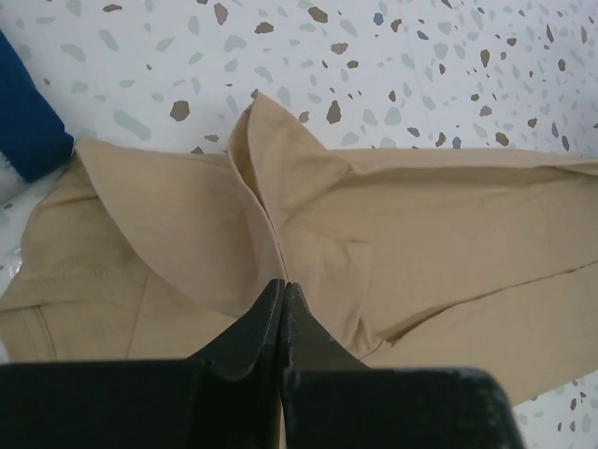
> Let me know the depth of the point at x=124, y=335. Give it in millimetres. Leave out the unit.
257
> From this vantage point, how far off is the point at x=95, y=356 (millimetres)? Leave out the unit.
249
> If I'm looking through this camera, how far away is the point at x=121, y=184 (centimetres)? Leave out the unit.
26.0
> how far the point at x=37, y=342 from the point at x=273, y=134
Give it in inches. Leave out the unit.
8.7
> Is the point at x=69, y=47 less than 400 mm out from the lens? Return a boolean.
true
